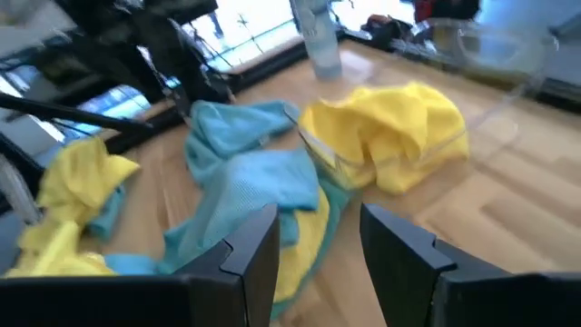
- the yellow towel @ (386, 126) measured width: 0.121 m.
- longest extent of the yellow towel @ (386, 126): 0.173 m.
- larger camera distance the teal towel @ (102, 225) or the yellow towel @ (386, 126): The teal towel.
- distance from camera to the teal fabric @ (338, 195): 0.316 m.
